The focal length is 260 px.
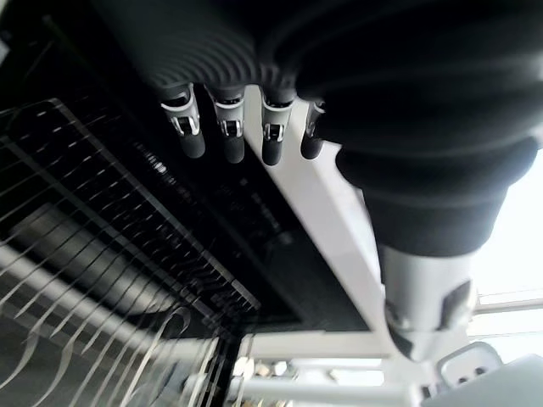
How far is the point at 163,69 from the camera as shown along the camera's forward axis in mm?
86

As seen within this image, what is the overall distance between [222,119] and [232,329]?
20.49 inches

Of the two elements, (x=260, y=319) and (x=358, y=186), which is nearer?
(x=358, y=186)

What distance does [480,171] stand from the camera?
64 millimetres

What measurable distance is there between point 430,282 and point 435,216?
5.0 centimetres

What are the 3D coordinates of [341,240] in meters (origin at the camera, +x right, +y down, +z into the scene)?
(0.068, 0.024, 0.273)

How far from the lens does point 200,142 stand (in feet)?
0.533

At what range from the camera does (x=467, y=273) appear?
0.116 m

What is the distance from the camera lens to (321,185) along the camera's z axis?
23.1 centimetres

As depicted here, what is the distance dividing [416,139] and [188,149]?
0.455 ft

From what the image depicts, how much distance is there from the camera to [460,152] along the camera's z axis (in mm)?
61

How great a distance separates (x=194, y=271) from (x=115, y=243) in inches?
5.38

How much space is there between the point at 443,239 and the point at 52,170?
44.6cm

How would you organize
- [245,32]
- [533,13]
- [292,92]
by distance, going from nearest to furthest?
[533,13]
[245,32]
[292,92]

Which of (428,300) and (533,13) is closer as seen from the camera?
(533,13)

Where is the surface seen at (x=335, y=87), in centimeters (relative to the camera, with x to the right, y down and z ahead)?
(1.5, -3.2, 6.4)

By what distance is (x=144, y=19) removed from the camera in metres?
0.070

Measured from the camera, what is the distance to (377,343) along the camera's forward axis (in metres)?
0.437

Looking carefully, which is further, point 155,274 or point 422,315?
point 155,274

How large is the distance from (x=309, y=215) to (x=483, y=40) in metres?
0.224

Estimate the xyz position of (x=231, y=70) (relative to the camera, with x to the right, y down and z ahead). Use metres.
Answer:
(-0.013, -0.044, 0.078)

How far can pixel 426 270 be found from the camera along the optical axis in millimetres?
111

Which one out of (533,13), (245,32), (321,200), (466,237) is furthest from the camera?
(321,200)
